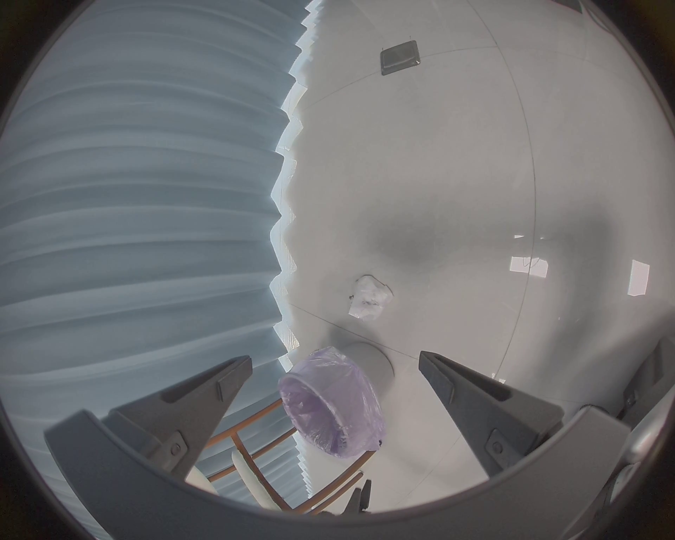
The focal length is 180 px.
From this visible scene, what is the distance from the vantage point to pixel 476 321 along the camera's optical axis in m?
0.30

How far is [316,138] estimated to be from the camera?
500 millimetres

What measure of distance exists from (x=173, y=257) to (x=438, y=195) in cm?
70.3

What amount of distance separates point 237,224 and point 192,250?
17.5cm

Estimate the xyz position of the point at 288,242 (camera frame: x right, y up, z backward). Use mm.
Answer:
(-189, 100, -677)

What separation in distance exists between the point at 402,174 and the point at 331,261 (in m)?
0.30

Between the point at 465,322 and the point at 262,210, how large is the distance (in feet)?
2.22

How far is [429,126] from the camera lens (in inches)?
11.72

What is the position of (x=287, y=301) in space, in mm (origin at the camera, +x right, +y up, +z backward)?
(-211, -135, -748)

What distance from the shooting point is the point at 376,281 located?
43.6 centimetres

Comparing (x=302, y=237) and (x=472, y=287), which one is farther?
(x=302, y=237)

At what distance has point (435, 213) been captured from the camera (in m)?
0.33

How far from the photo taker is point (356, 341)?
531 mm

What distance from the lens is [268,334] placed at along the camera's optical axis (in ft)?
2.44

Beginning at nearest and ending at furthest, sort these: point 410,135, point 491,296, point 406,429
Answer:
point 491,296 → point 410,135 → point 406,429

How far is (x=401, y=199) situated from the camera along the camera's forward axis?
1.229 ft

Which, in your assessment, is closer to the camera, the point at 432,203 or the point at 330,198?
the point at 432,203

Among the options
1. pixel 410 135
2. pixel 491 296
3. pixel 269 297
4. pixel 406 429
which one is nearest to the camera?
pixel 491 296

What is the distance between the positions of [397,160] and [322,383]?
0.48 meters

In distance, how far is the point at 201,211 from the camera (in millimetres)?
446

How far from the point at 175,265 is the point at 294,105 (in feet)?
2.29

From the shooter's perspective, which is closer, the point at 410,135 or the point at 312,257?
the point at 410,135

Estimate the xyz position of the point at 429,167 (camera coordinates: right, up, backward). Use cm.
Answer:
(18.8, 20.7, -32.1)
